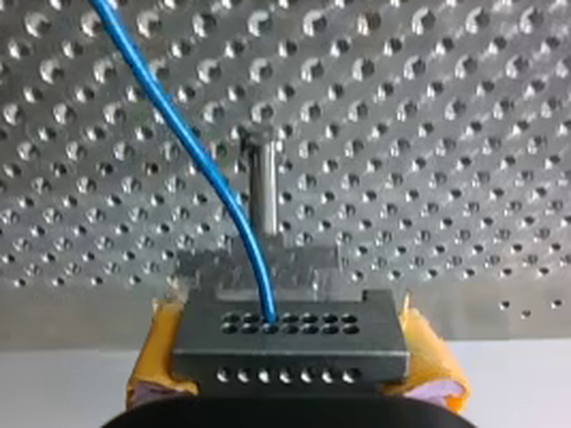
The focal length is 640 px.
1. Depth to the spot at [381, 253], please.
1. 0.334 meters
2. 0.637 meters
1
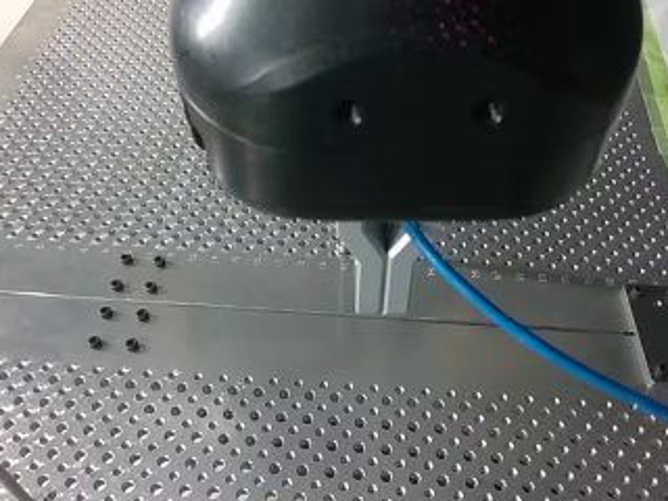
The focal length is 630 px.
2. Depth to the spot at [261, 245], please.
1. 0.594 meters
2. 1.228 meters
1
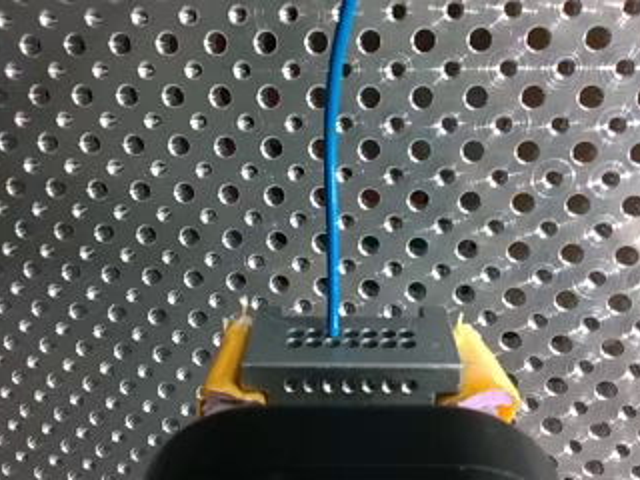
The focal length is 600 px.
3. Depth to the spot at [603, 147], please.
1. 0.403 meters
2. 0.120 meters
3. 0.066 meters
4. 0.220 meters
4
